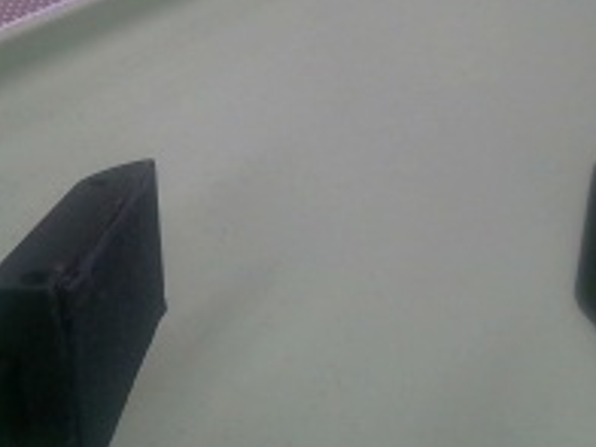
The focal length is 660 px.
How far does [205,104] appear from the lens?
17.8 cm

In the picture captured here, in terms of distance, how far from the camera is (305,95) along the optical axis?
0.194 metres

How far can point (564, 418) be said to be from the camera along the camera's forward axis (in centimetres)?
17.6

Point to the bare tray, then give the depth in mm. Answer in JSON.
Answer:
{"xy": [360, 28], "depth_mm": 217}

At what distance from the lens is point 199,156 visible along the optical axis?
170 mm

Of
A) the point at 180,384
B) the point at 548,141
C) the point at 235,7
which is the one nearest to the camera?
the point at 180,384

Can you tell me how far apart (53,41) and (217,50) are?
4.6 centimetres

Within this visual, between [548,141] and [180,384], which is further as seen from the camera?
[548,141]

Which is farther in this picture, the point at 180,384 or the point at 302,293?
the point at 302,293

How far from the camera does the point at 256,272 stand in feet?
0.528

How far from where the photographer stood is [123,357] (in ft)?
0.288

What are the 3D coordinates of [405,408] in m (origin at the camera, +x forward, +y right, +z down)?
(0.159, 0.026, 0.044)

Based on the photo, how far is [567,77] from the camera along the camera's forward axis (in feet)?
0.822

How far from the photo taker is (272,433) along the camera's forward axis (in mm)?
144

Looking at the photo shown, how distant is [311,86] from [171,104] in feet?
0.147

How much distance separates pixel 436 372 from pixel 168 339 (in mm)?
68

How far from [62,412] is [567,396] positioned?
0.483 ft

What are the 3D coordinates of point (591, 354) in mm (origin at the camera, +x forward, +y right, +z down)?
(190, 84, 37)
